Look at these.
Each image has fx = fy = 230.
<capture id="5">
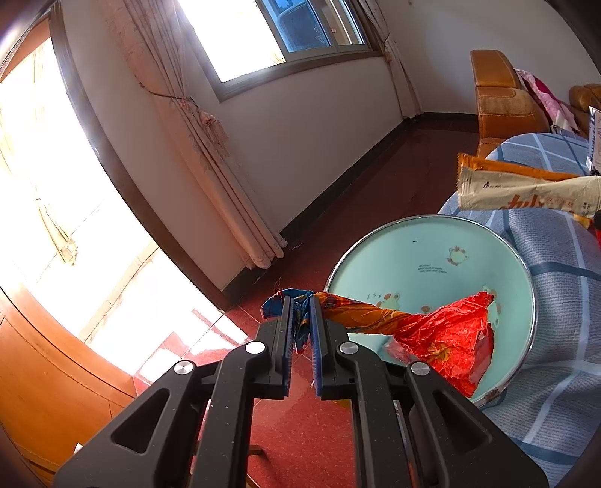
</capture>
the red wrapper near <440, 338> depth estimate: 9.2 cm
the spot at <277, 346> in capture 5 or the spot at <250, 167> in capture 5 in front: the spot at <277, 346> in capture 5
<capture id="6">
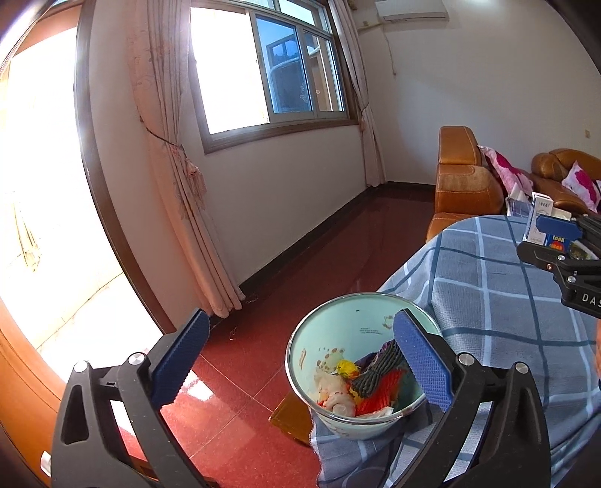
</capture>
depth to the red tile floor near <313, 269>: 156.7 cm
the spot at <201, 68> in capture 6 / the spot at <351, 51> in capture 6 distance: 174.6 cm
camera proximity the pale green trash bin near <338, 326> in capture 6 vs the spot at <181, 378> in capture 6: the spot at <181, 378> in capture 6
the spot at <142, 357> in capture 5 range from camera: 113.1 cm
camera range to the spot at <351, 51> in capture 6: 173.9 cm
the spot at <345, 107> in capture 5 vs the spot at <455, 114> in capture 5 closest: the spot at <345, 107> in capture 5
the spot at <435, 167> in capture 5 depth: 142.5 cm
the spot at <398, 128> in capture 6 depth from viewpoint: 224.9 cm
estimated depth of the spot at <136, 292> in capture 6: 83.0 cm
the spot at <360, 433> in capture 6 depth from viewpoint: 23.7 cm
